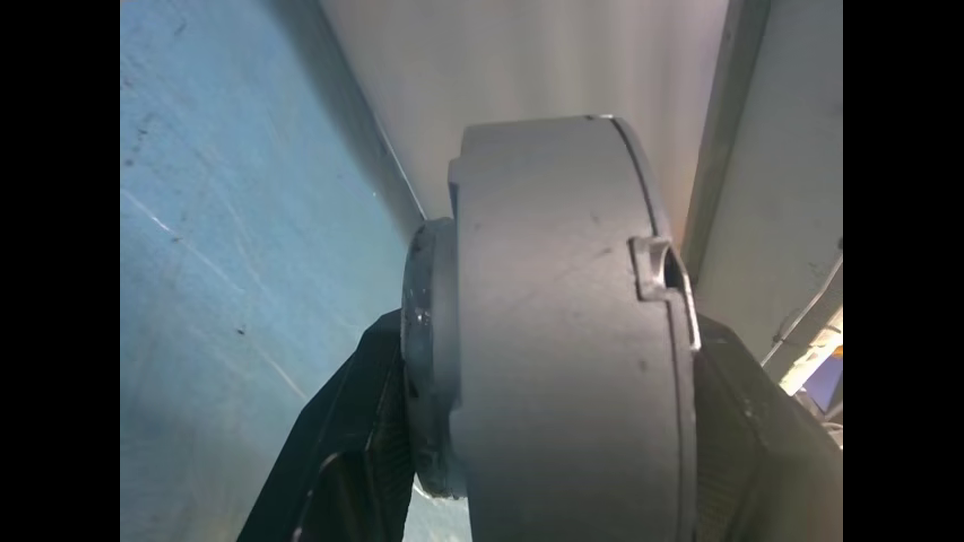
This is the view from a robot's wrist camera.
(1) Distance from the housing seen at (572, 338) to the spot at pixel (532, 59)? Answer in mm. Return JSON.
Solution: {"estimate_mm": 523}
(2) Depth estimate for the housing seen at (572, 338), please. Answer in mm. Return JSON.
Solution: {"estimate_mm": 62}
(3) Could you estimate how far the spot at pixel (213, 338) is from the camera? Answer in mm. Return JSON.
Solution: {"estimate_mm": 156}
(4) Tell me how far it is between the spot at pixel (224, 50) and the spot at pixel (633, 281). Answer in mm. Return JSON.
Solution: {"estimate_mm": 255}
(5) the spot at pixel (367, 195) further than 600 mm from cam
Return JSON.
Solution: {"estimate": false}
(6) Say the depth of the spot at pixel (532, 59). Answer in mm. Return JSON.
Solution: {"estimate_mm": 516}
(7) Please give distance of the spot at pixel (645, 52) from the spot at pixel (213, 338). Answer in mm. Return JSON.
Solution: {"estimate_mm": 512}
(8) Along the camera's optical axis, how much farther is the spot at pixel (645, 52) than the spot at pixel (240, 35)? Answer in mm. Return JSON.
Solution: {"estimate_mm": 240}
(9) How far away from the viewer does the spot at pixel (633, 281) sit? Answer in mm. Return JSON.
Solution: {"estimate_mm": 64}
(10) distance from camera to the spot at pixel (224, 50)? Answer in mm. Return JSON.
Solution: {"estimate_mm": 229}
